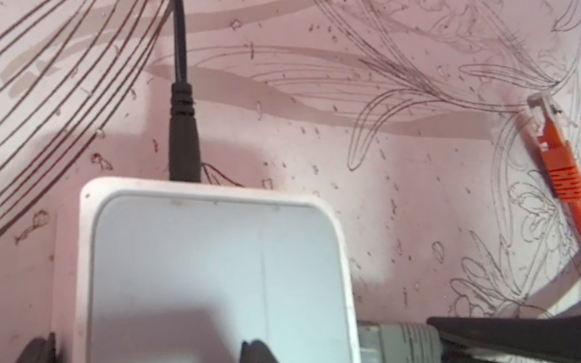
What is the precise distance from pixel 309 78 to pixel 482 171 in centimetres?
8.5

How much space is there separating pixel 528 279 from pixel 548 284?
0.011m

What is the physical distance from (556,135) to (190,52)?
6.82 inches

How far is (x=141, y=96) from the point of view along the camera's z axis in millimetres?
123

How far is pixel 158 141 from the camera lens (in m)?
0.124

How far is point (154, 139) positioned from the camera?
12.4cm

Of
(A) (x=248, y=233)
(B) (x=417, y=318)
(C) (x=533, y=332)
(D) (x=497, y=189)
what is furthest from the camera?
(D) (x=497, y=189)

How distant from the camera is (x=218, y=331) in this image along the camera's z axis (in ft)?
0.327

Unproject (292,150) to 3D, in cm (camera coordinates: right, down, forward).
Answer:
(-0.1, -1.0, 15.5)

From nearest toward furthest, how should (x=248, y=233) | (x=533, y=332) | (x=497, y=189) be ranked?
(x=248, y=233), (x=533, y=332), (x=497, y=189)

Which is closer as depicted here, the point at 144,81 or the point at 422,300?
the point at 144,81

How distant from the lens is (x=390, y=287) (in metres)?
0.169

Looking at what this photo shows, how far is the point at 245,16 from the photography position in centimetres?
15.2

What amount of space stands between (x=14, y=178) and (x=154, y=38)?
5.6 centimetres

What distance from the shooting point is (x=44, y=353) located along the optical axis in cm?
8.3

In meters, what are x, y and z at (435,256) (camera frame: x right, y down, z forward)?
(0.045, 0.022, 0.185)

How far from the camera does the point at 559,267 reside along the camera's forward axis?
9.01 inches

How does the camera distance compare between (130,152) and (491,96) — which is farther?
(491,96)

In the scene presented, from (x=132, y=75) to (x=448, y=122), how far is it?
0.133 metres

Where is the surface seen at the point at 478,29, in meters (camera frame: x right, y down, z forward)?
(0.080, -0.067, 0.236)

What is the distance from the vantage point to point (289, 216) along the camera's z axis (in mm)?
118

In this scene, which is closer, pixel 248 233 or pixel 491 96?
pixel 248 233

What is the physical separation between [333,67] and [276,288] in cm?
8.9
